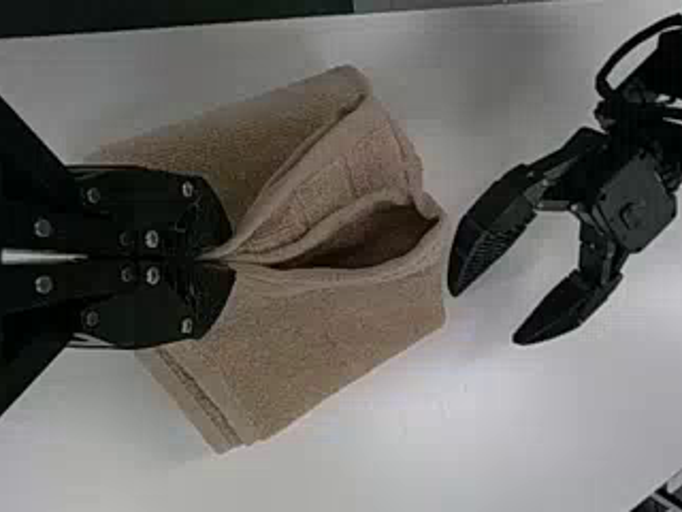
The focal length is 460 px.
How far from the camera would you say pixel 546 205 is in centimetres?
29.8

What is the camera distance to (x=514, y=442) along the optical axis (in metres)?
0.449

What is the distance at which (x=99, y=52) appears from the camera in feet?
0.864

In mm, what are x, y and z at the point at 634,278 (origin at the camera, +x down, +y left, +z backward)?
(25, -325, -481)

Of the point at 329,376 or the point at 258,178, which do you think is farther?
the point at 329,376

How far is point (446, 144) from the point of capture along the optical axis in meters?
0.360

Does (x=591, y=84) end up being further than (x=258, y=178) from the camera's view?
Yes

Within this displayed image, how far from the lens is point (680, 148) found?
0.267 meters

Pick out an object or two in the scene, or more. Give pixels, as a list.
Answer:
- thin looping cable [625, 50]

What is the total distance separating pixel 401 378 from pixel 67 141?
28.2cm

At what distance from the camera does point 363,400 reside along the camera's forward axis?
370 mm

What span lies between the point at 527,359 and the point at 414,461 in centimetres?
14.6

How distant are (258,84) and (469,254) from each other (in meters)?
0.175

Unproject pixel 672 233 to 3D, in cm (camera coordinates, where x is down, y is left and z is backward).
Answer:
(-2.6, -38.3, -49.6)

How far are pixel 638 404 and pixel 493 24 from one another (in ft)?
1.530

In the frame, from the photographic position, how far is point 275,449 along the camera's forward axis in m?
0.348

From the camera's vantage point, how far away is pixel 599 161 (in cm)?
28.4

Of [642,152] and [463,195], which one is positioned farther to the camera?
[463,195]
